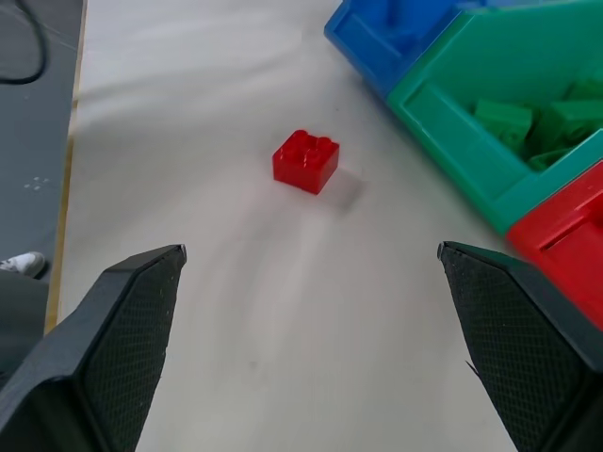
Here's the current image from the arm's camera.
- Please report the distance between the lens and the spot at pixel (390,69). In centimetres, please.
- around 25.1 centimetres
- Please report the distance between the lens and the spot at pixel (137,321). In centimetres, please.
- around 7.2 centimetres
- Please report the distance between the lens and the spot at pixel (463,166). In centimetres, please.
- around 19.7 centimetres
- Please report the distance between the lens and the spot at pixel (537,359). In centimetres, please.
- around 6.4 centimetres
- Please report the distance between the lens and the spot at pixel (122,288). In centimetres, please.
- around 7.0 centimetres
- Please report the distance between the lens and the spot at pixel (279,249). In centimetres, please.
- around 20.7 centimetres
